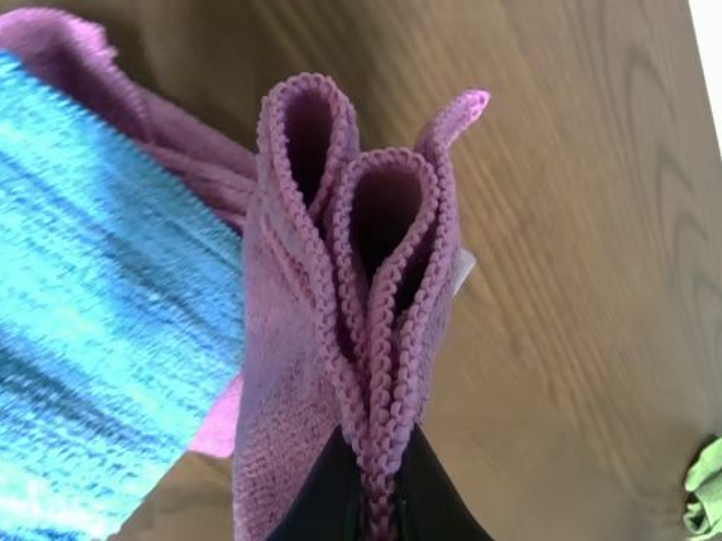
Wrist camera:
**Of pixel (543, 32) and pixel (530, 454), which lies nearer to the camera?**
pixel (543, 32)

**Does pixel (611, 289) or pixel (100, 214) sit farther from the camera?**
pixel (611, 289)

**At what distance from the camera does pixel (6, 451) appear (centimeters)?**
~14.0 cm

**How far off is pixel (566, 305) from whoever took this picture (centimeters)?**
~42.2 cm

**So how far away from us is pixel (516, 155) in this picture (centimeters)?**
~34.3 cm

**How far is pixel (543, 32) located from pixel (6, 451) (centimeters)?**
~36.8 cm

